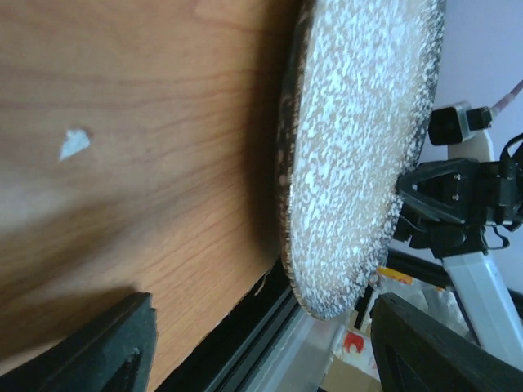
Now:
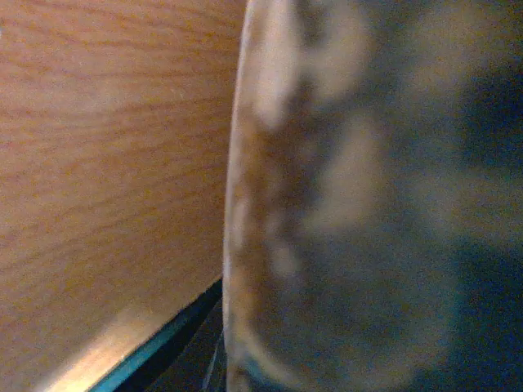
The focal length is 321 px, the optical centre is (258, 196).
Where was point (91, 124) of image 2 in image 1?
[150, 200]
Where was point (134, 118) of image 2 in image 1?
[185, 184]
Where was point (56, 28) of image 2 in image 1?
[131, 126]
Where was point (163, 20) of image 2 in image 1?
[215, 90]
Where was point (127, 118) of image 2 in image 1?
[179, 186]
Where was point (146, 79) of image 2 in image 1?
[197, 147]
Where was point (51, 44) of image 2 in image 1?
[126, 141]
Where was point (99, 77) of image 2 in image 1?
[160, 157]
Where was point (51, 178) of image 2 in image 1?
[117, 254]
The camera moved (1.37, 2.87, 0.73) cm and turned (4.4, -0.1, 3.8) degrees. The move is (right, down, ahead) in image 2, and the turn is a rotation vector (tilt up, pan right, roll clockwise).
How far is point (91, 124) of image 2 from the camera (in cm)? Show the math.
Match in image 1: (150, 200)
Lens distortion: small
Without the rotation = (150, 200) rotated by (-4.4, 0.1, -3.8) degrees = (151, 232)
Parallax in y = 232 - 124 = 108 px
Pixels from centre = 232 - 196 = 36 px
Depth = (focal length * move down - pixels from centre * move ahead) / parallax = (321 * 2.87 - 36 * 0.73) / 108 = (921.27 - 26.28) / 108 = 894.99 / 108 = 8.3 cm
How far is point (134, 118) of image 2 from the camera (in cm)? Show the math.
Match in image 1: (185, 184)
Lens distortion: small
Without the rotation = (185, 184) rotated by (-4.4, 0.1, -3.8) degrees = (186, 213)
Parallax in y = 213 - 118 = 95 px
Pixels from centre = 213 - 196 = 17 px
Depth = (focal length * move down - pixels from centre * move ahead) / parallax = (321 * 2.87 - 17 * 0.73) / 95 = (921.27 - 12.41) / 95 = 908.86 / 95 = 9.6 cm
